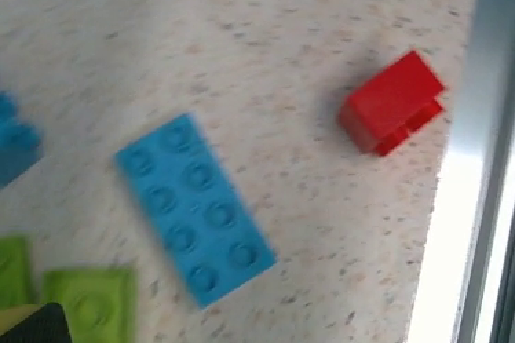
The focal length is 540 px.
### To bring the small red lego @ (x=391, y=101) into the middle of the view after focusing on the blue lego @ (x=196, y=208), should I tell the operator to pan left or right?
Right

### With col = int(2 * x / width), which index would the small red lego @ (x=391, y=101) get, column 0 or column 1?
Column 1

